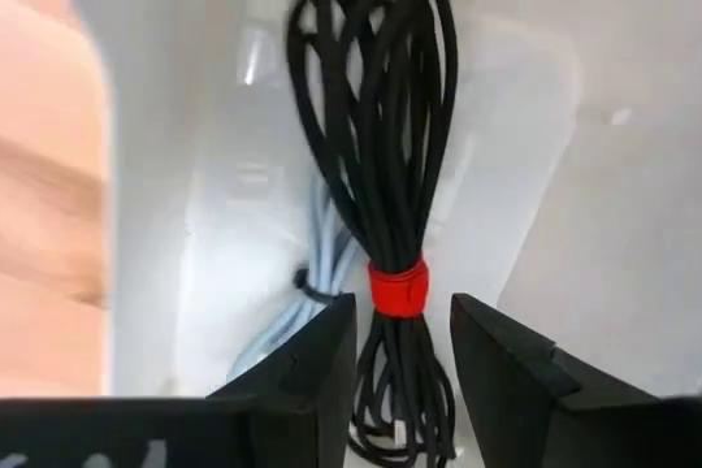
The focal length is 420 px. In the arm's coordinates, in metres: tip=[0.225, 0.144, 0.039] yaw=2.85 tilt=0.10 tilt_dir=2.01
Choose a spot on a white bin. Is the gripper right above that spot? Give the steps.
White bin: pixel (633, 85)
Where the gripper would land: (398, 265)
Offset right in the picture ≈ 0.084 m
Offset up in the picture ≈ 0.050 m
Picture right, in the arm's axes = (cos(yaw), sin(yaw)) = (cos(2.85), sin(2.85)) = (-0.958, 0.287)
Picture up, in the arm's axes = (-sin(yaw), cos(yaw)) = (-0.287, -0.958)
Move = offset right × picture right + offset up × picture up = 0.084 × (-0.958, 0.287) + 0.050 × (-0.287, -0.958) = (-0.095, -0.024) m
Target = tip + move = (0.225, 0.144) + (-0.095, -0.024) = (0.130, 0.120) m
Length of the move = √((-0.095)² + (-0.024)²) = 0.098 m
Lined up (within 0.02 m)? 0.098 ≥ 0.02, so no
